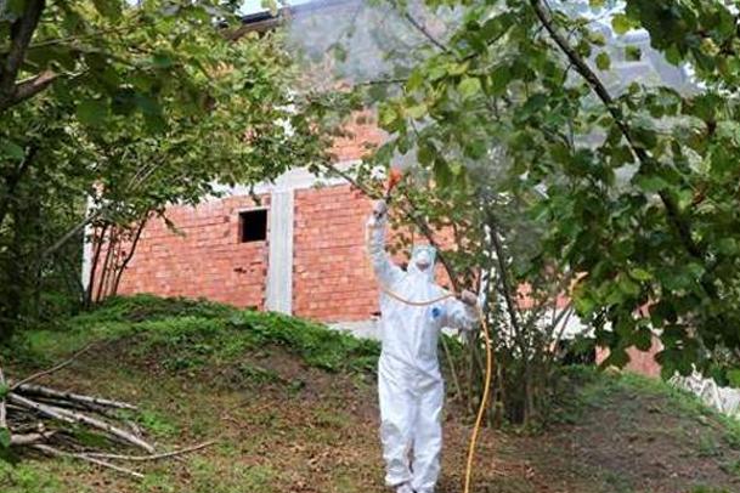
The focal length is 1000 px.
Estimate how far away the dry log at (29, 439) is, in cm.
478.9
